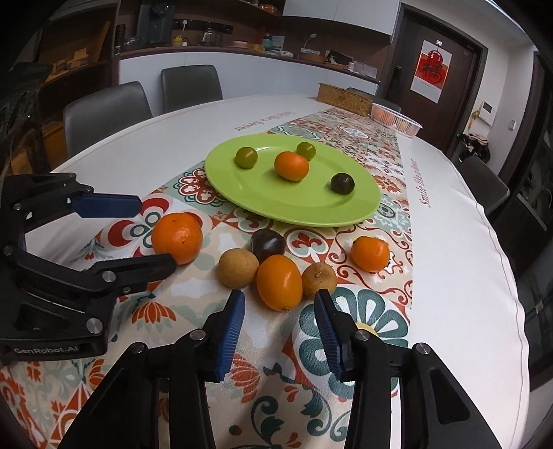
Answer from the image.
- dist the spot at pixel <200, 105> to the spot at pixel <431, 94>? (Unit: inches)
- 91 inches.
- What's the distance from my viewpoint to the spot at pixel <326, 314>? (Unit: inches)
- 4 inches.
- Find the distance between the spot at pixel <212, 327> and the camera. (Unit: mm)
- 81 millimetres.
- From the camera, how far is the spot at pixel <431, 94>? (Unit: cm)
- 140 centimetres.
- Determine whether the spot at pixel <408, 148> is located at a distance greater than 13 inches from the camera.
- Yes.
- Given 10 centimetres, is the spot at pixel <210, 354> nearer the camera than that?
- Yes.
